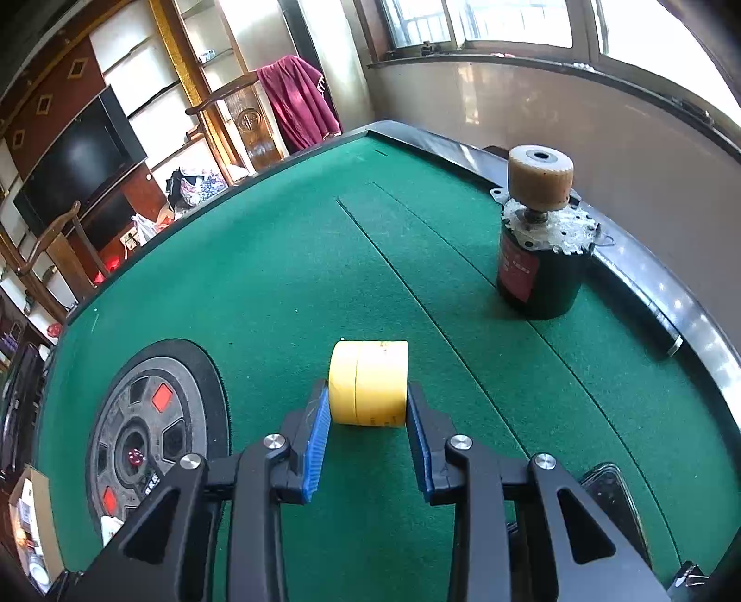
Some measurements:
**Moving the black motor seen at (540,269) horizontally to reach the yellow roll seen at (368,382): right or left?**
left

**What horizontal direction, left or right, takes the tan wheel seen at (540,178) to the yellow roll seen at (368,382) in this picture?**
left

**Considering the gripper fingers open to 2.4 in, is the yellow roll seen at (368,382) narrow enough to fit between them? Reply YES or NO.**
YES

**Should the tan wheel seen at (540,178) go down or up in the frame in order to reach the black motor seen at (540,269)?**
down

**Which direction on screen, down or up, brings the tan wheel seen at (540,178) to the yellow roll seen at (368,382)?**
down

